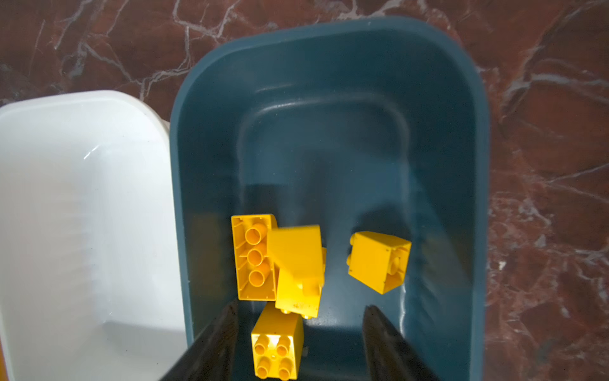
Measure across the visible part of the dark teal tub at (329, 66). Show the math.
Real size ≈ 16.4 cm
Edge pixels: (174, 199), (487, 199)
Apparent size = 487 - 174 = 313 px
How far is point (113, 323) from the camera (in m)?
0.226
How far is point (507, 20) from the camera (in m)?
0.147
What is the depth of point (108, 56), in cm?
20.5
